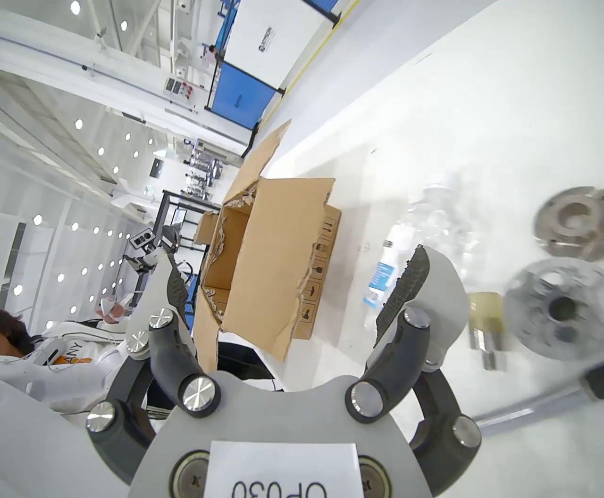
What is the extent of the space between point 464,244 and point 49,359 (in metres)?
1.225

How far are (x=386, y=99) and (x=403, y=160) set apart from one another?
145 millimetres

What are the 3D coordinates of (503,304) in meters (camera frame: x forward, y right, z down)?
(0.172, 0.180, 0.052)

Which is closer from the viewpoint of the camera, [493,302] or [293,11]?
[493,302]

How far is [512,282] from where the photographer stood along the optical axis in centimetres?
17.0

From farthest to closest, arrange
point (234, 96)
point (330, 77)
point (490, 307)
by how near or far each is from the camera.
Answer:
point (234, 96), point (330, 77), point (490, 307)

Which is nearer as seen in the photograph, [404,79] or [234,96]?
[404,79]

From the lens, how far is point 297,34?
2.604m

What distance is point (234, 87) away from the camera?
3.396 m

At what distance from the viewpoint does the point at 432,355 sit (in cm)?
7.0

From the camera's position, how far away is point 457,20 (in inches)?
38.02

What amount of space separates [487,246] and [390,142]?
0.711 ft

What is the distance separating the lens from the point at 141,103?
10.341 ft

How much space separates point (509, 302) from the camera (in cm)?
16.8

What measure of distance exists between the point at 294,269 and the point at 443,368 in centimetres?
18.0

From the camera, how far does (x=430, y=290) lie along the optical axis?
0.079 meters

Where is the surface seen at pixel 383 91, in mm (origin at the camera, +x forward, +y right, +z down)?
(381, 171, -266)

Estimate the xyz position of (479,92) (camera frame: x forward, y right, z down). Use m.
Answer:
(0.228, 0.217, -0.168)

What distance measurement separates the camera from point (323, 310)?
1.250 ft

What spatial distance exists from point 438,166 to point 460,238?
96mm

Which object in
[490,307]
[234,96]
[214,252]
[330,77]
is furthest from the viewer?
[234,96]

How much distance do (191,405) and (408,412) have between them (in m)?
0.254
